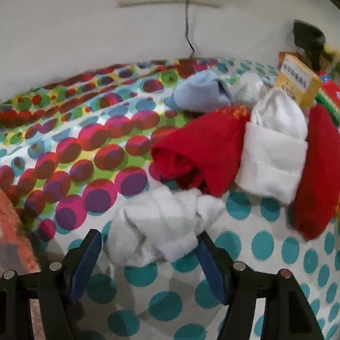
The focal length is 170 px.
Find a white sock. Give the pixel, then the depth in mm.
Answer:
(272, 151), 105 mm

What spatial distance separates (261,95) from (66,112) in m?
0.245

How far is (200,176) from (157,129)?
86 mm

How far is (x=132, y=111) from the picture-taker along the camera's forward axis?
0.618 ft

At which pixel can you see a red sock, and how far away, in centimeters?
(200, 148), 10.9 centimeters

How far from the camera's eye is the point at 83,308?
8.6cm

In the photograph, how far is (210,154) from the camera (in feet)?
0.358

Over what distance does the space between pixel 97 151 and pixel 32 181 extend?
8.1 cm

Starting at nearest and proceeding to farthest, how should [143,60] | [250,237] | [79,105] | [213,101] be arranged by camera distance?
1. [250,237]
2. [213,101]
3. [79,105]
4. [143,60]

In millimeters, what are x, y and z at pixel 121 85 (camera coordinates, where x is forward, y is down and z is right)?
(216, -121, -64)

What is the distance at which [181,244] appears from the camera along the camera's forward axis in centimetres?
8.9

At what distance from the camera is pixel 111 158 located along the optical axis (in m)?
0.156

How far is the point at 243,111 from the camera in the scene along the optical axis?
13.3cm

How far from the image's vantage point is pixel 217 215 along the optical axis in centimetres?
10.3

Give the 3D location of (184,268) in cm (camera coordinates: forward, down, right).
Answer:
(11.0, 7.1, 1.2)

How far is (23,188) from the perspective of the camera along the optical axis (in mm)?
135

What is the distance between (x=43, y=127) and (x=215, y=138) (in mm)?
210

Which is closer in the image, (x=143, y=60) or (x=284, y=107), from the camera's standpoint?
(x=284, y=107)

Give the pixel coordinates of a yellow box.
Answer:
(297, 81)

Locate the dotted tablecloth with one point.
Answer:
(276,243)

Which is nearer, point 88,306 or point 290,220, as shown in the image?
point 88,306

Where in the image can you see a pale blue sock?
[200,92]
